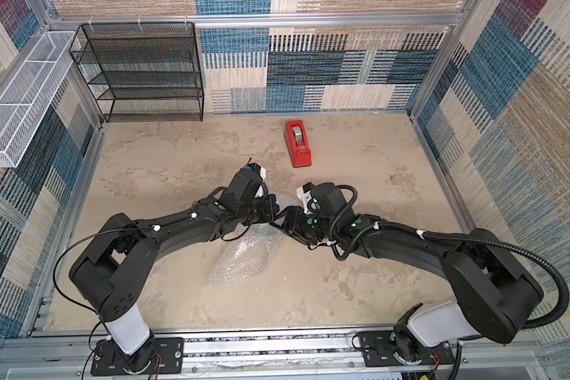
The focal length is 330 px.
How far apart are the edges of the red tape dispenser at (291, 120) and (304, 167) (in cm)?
16.2
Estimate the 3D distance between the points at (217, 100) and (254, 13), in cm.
36.2
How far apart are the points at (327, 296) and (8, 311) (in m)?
0.777
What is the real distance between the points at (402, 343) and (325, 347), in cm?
18.1
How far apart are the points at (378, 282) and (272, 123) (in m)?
0.611
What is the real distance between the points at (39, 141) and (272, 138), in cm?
71.2
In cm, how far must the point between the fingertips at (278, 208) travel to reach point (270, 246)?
10.1
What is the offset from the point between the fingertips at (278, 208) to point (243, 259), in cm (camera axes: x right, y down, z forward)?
-9.3, 13.6, -0.4
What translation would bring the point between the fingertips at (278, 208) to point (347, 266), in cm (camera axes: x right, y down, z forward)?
18.4, 15.1, -1.2
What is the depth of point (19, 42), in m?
0.850
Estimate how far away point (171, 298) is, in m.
0.836
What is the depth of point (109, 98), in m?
1.176
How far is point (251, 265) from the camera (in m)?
0.878
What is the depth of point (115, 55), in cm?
106.8
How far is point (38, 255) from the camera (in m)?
0.907
